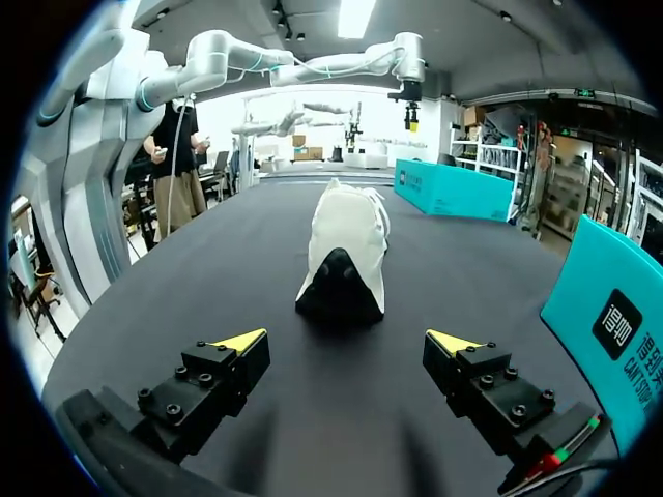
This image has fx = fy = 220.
[request] Which one is deeper in the image, pixel (385,353) or pixel (192,271)?
[reply] Pixel (192,271)
[request] Is pixel (277,117) or is pixel (494,269) the farther one from the camera?
[reply] Pixel (277,117)
[request] Tell me: pixel (259,159) or pixel (454,226), which is nearer the camera?
[reply] Pixel (454,226)
